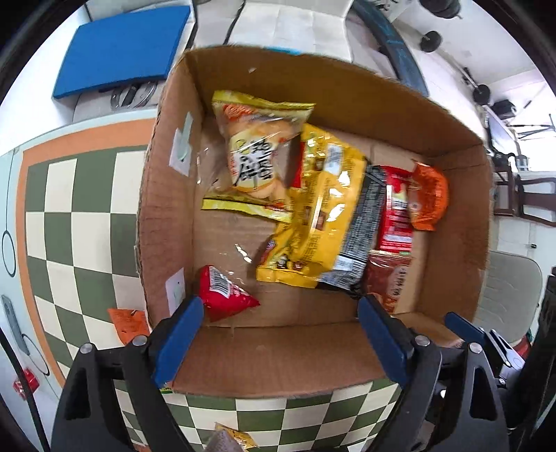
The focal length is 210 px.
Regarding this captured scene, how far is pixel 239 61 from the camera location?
111mm

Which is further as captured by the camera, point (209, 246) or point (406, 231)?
point (406, 231)

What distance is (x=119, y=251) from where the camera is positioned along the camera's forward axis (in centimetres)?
20.2

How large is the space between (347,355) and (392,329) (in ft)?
0.422

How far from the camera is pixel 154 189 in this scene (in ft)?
0.375

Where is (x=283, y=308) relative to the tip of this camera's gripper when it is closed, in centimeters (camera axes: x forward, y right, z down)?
(10.1, 0.4, 4.6)

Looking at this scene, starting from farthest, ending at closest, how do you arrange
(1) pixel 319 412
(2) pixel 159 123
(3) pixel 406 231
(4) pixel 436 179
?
(1) pixel 319 412 > (3) pixel 406 231 > (4) pixel 436 179 > (2) pixel 159 123

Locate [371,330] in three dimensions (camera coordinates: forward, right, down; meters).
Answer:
(0.093, 0.046, 0.048)

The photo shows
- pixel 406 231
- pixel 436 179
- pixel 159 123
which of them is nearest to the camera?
pixel 159 123

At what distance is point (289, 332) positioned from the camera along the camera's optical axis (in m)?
0.224

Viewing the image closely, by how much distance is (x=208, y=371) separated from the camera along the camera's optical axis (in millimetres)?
147

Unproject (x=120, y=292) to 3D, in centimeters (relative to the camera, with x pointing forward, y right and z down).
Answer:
(20.6, -20.0, 7.0)

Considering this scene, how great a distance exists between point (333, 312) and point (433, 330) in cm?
14.4

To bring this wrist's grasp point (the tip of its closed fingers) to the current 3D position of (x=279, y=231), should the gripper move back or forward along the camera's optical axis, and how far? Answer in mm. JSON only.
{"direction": "forward", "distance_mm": 84}

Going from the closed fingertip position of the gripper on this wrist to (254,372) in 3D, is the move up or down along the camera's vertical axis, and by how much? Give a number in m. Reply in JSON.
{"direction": "down", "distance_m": 0.080}

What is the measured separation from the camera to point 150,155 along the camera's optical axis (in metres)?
0.103

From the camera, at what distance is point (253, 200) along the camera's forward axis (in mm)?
197

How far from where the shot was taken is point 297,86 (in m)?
0.142

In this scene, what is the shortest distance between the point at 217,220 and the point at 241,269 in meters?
0.057

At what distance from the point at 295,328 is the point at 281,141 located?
20.0cm

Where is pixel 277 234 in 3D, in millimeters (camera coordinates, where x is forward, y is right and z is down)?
(209, -2, -2)

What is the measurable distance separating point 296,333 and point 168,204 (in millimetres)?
186

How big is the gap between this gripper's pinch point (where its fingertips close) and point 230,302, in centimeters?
7.7

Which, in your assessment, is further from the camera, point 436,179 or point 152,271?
point 436,179

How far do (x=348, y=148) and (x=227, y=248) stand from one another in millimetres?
164

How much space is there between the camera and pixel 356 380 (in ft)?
0.467

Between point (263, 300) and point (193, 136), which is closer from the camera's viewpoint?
point (193, 136)
